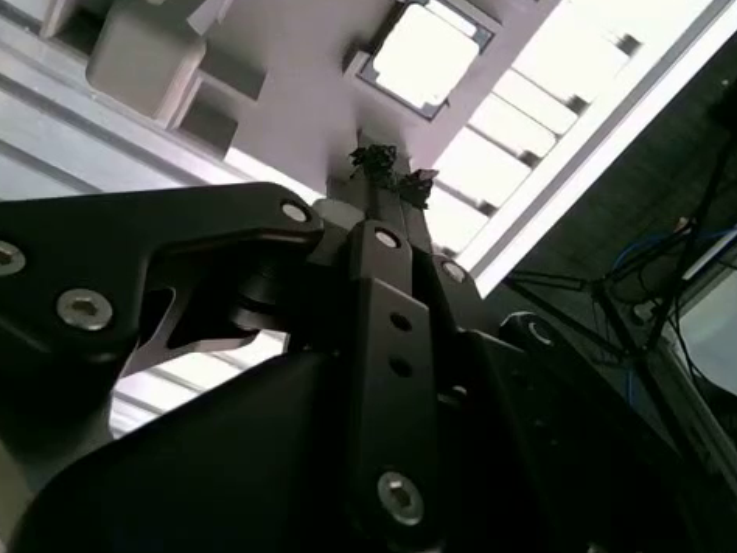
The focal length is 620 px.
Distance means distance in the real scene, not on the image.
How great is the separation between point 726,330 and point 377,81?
1337mm

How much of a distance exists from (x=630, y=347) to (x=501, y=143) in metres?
0.925

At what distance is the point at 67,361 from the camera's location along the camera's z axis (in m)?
0.067

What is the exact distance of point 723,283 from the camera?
4.274ft

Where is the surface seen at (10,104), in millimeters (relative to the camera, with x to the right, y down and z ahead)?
(-204, -98, 333)

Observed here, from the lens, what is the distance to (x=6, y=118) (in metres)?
0.338

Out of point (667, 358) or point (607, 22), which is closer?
point (607, 22)

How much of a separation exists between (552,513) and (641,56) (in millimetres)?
322

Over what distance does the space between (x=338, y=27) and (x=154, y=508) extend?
29.3cm

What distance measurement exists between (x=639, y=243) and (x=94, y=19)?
4.366 ft

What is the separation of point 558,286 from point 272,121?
1.132 metres

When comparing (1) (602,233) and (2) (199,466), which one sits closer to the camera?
(2) (199,466)

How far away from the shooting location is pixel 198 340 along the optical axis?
108 mm

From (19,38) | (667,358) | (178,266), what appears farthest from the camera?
(667,358)

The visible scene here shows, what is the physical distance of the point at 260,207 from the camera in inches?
4.29

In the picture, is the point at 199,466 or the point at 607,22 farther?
the point at 607,22

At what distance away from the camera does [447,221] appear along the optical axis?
15.31 inches

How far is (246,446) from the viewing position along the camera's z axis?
0.070 metres

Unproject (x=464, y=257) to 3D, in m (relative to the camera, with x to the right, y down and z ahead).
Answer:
(0.061, -0.013, 0.404)

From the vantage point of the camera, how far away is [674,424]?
3.681ft

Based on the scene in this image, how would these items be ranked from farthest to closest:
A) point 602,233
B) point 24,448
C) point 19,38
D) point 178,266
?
1. point 602,233
2. point 19,38
3. point 178,266
4. point 24,448

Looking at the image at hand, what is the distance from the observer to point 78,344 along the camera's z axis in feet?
0.222

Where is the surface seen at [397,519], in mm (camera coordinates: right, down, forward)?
(3, 24, 63)
